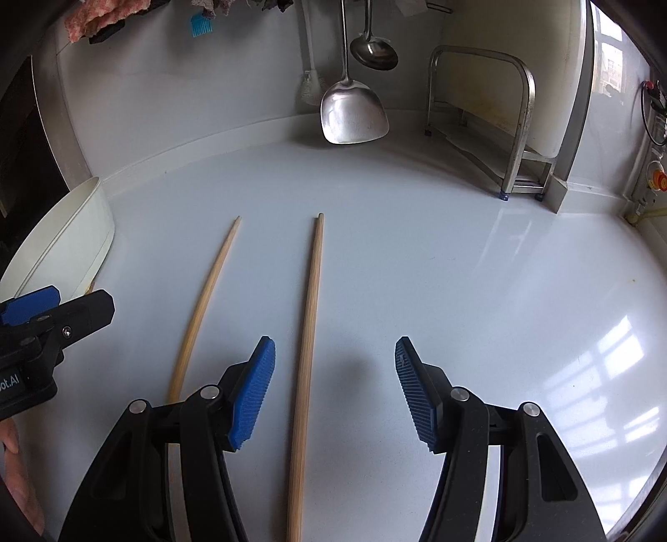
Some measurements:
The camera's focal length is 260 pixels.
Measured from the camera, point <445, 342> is 138 millimetres away.
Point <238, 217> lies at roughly 227 millimetres from the camera.
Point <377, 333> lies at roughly 146 millimetres from the camera.
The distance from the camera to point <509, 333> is 136 millimetres.
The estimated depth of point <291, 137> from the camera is 369 millimetres.
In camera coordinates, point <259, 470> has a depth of 98 millimetres.
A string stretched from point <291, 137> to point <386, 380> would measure 391 millimetres.
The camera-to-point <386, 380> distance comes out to 127 millimetres.
